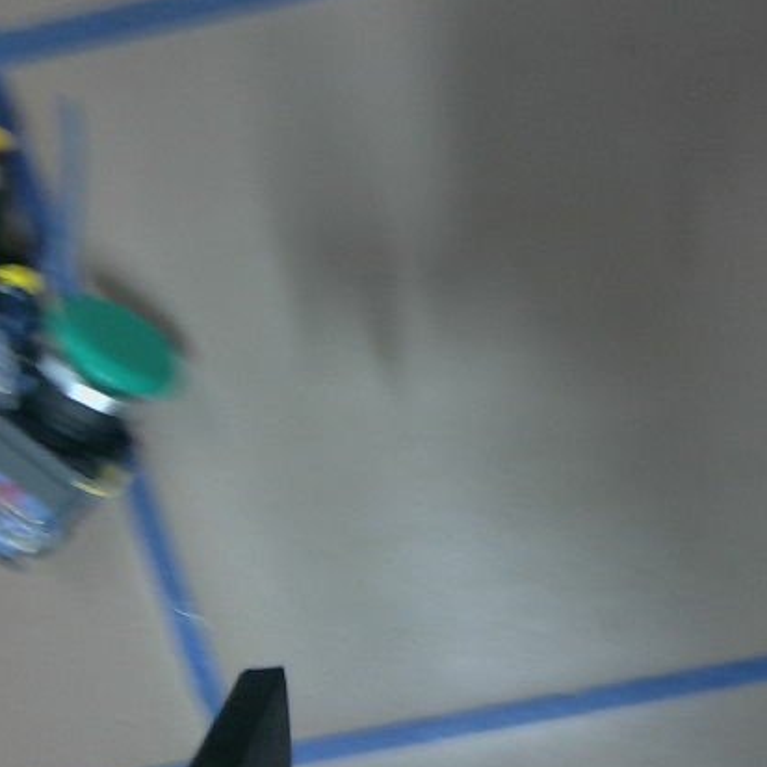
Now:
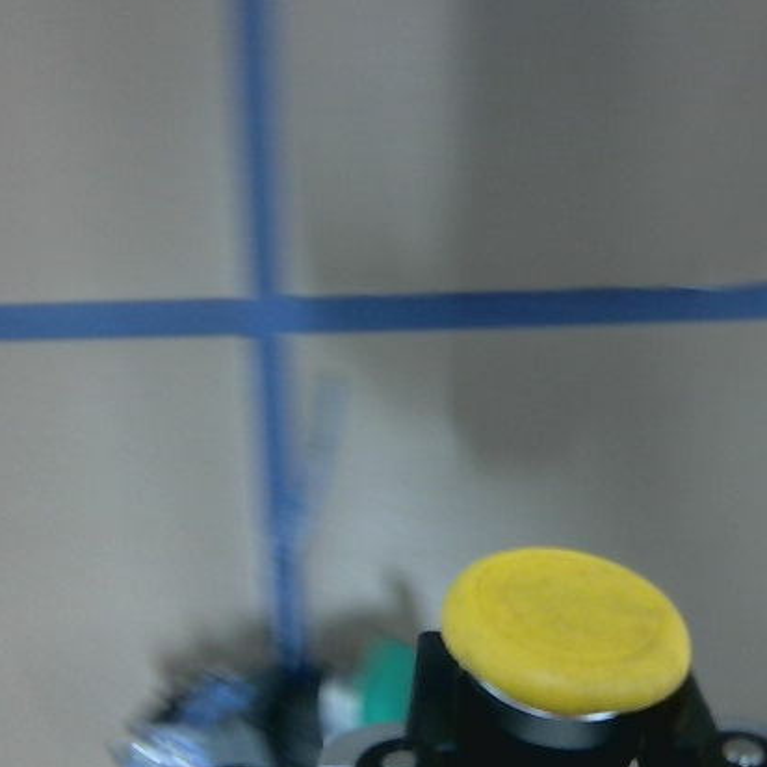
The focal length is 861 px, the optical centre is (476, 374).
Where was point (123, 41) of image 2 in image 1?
out of view
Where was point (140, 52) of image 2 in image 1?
out of view
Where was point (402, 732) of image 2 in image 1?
on the gripper
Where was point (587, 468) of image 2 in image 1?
[313, 203]
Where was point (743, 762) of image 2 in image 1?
on the gripper
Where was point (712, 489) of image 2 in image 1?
[424, 200]
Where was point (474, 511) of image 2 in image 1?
[225, 263]
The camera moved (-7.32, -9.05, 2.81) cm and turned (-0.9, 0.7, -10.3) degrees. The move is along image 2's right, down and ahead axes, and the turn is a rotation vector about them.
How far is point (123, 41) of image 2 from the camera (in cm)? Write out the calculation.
Same point in image 1: out of view, so can't triangulate
Depth by eye ≈ 21.2 cm
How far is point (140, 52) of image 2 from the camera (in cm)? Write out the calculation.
Same point in image 1: out of view, so can't triangulate
Depth by eye ≈ 21.2 cm
